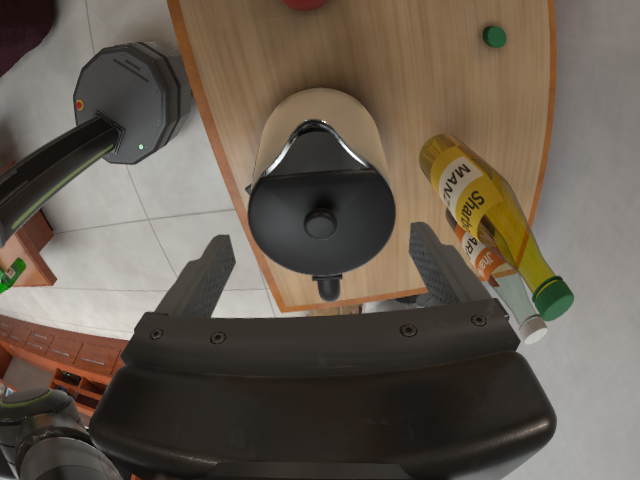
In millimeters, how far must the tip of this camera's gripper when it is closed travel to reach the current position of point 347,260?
81

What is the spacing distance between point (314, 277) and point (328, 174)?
0.102 metres

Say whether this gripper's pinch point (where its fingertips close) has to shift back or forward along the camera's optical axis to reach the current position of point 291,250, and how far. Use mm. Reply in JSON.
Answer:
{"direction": "forward", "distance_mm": 68}

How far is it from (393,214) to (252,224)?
0.363 ft

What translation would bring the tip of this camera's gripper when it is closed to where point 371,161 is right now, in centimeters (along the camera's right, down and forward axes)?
(3.8, -6.0, 3.9)

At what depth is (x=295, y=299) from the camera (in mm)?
583

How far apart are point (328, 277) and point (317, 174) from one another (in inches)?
3.99

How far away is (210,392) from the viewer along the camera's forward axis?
5.4 cm

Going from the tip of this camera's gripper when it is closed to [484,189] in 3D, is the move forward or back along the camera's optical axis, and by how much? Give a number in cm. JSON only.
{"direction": "forward", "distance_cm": 8.4}

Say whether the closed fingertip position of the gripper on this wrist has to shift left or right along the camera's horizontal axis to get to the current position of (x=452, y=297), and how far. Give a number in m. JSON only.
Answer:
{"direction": "right", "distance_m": 0.051}

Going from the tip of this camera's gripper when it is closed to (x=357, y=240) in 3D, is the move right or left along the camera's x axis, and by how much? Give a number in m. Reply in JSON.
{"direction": "right", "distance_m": 0.030}

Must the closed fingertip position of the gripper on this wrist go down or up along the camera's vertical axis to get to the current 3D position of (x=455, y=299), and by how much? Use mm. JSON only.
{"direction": "down", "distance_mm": 21}

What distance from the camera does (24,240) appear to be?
3.566ft

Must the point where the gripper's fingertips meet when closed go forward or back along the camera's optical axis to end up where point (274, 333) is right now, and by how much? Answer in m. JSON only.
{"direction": "back", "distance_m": 0.092}

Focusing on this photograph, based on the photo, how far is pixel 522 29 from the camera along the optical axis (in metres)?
0.254

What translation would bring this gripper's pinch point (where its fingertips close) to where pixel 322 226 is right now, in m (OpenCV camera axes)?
(0.002, -0.011, 0.029)

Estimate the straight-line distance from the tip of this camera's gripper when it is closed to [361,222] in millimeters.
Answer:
61

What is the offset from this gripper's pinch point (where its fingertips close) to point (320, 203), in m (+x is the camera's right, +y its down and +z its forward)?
(0.000, -0.028, 0.040)

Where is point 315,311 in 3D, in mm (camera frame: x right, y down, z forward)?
(-31, 487, 1900)

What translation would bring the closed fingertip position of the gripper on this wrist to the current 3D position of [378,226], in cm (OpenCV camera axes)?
(4.6, -1.2, 5.5)
